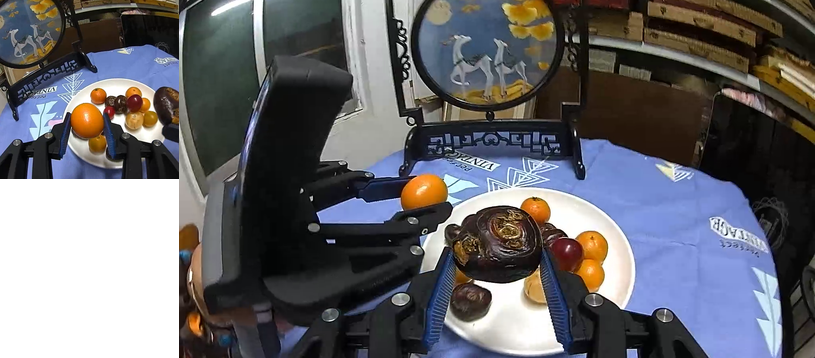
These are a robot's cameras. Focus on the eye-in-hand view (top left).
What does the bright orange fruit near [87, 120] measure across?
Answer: 3.3 centimetres, roughly.
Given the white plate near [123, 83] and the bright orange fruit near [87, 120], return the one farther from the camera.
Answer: The white plate is more distant.
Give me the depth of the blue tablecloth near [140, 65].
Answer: It's about 41.2 centimetres away.
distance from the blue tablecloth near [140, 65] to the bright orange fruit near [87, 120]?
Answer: approx 41.2 centimetres
